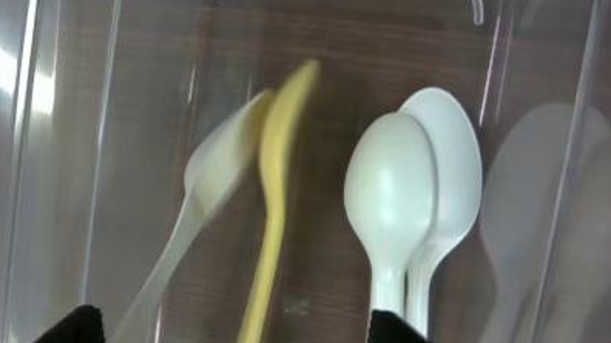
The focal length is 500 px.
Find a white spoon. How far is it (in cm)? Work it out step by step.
Position in the image: (391, 183)
Edges: (347, 214), (432, 214)
Size in pixels = 432 − 347 = 85 px
Actual size ≈ 3.1 cm
Depth = focal length × actual size / size in pixels = 500 × 3.1 / 85 = 18.2 cm
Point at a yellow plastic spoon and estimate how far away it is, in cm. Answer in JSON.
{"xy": [295, 90], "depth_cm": 20.1}
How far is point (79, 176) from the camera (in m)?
0.225
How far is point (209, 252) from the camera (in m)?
0.214
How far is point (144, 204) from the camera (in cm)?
21.9
